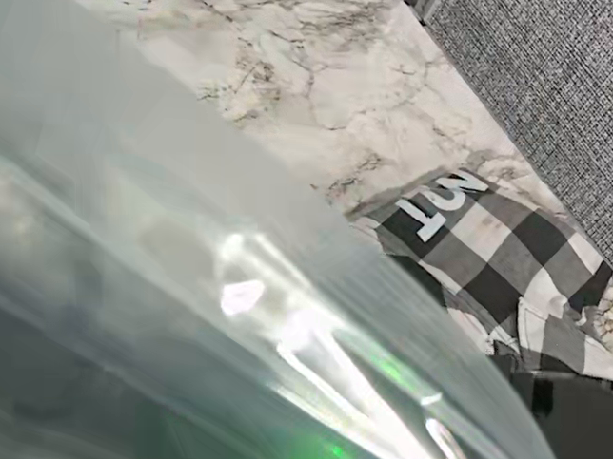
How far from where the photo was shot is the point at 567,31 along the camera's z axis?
2.020 feet

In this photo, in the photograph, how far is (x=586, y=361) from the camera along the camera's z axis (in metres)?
0.438

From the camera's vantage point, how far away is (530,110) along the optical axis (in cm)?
67.3

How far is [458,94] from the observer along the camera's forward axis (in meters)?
0.624

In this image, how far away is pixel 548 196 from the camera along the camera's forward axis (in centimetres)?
58.9

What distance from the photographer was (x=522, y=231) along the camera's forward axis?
0.485m

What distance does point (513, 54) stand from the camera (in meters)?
0.672

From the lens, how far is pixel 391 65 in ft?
1.983

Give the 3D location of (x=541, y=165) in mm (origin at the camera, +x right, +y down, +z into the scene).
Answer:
(258, -68, 680)

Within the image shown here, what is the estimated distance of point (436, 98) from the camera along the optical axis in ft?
1.974
